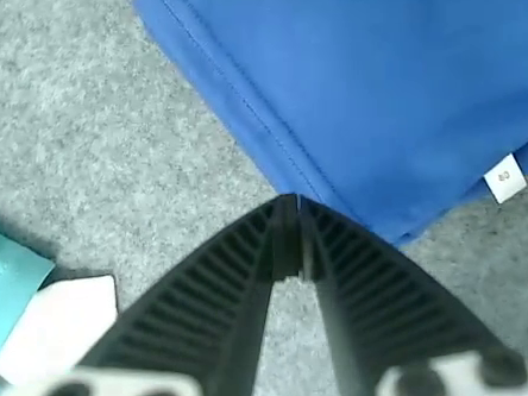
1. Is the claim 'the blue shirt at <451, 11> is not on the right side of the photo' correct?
no
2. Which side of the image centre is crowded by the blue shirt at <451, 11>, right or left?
right
